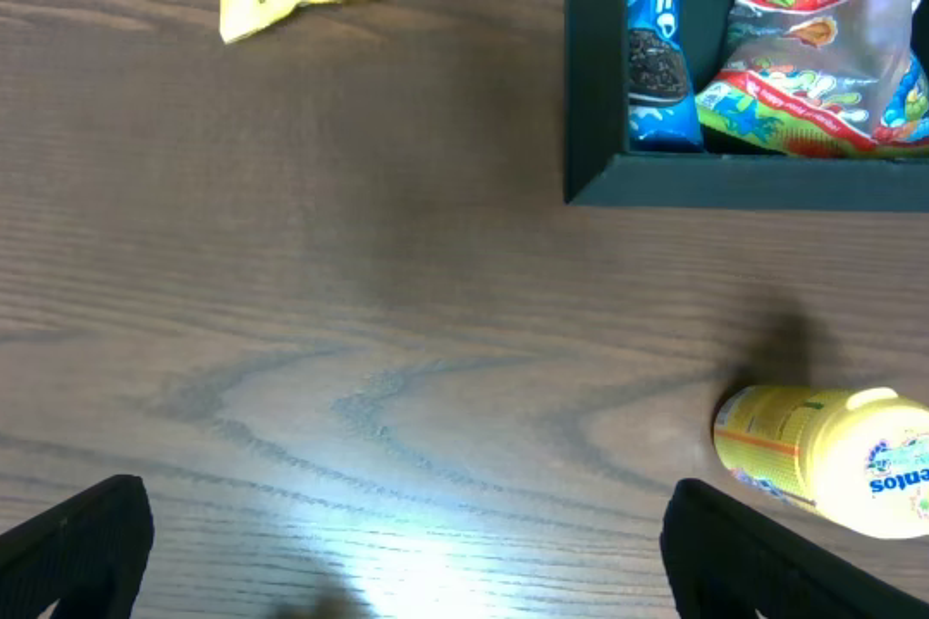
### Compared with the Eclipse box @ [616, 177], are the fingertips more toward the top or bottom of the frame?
bottom

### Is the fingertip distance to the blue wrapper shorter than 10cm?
no

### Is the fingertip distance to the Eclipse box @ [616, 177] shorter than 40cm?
yes

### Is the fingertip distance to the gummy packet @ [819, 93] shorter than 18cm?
no

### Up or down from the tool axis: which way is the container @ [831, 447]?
down

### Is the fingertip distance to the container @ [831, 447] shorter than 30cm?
yes

